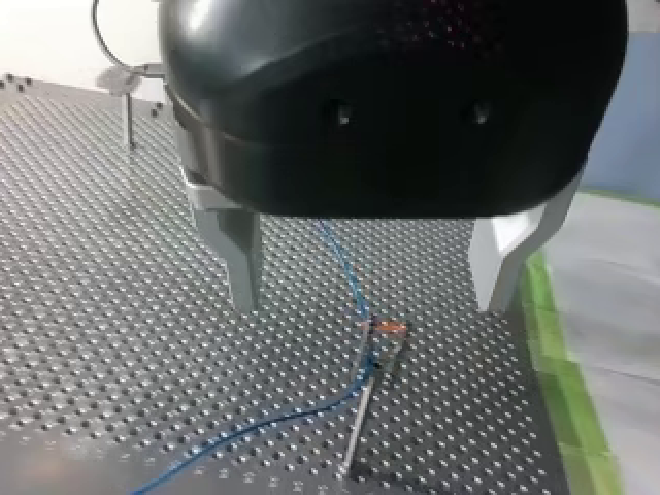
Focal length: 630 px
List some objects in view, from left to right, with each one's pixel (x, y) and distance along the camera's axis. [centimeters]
metal rod: [126, 100]; 84.9 cm
metal rod: [368, 392]; 48.0 cm
green tape: [588, 465]; 57.0 cm

